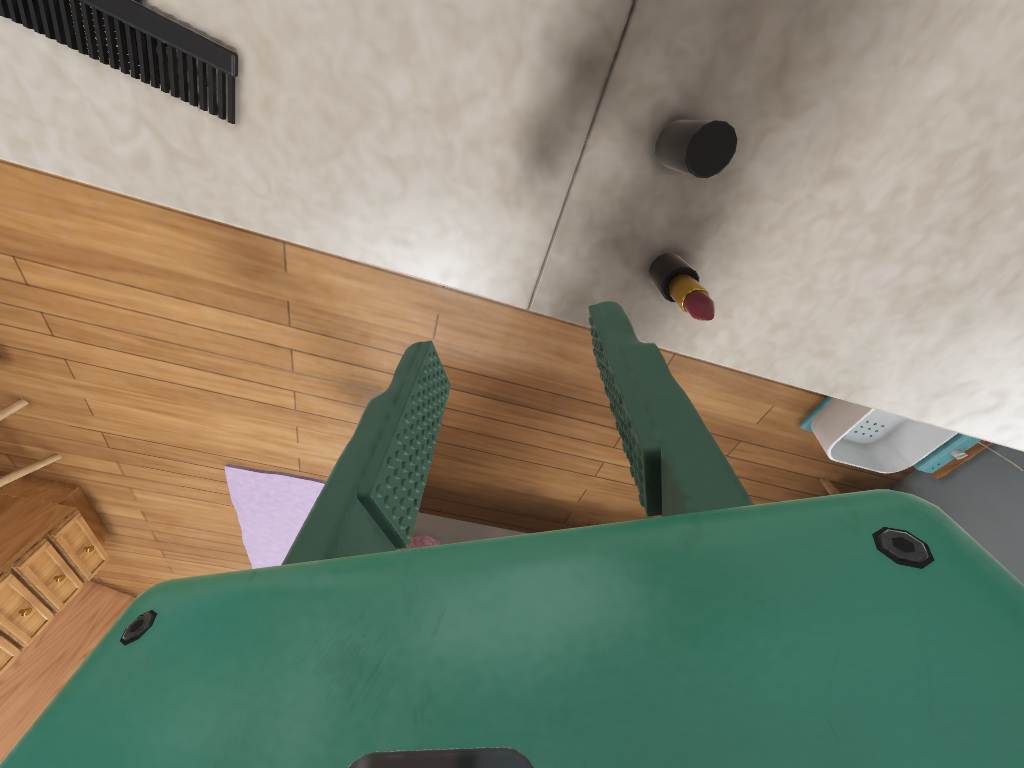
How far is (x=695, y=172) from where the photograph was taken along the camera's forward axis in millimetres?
160

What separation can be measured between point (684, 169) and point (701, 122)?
0.018 meters

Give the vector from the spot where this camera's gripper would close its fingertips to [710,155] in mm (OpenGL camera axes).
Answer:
(83, 79, -11)

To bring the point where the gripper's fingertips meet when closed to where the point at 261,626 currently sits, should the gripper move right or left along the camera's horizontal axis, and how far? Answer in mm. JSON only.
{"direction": "left", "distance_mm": 33}

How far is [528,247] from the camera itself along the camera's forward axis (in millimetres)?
224

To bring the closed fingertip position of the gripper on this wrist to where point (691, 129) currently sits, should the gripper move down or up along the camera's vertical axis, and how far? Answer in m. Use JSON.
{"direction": "up", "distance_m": 0.091}

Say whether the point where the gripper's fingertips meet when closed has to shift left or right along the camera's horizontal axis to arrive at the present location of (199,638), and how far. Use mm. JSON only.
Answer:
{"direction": "left", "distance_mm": 42}

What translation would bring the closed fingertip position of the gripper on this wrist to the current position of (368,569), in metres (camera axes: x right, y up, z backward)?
(-0.021, -0.043, 0.095)

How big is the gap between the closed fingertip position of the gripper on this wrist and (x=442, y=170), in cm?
12.0

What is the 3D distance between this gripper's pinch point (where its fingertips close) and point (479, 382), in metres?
1.133

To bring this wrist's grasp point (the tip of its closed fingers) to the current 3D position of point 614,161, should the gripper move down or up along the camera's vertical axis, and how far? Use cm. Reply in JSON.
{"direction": "up", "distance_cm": 10.1}

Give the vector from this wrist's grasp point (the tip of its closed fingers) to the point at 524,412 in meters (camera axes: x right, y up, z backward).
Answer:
(0.045, -0.123, -1.203)

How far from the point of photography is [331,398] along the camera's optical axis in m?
1.330

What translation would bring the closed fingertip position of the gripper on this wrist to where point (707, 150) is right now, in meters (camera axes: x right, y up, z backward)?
(0.081, 0.080, -0.010)

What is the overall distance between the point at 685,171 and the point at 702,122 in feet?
0.060

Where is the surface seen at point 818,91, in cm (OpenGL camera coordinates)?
(14.9, 14.2, -17.8)

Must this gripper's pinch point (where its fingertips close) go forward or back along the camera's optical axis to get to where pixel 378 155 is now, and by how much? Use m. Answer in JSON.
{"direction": "forward", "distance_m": 0.053}

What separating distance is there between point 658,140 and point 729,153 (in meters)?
0.046

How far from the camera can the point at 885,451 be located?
1.309 meters

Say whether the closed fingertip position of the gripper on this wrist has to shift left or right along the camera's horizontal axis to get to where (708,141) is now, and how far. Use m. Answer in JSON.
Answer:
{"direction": "right", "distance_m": 0.081}
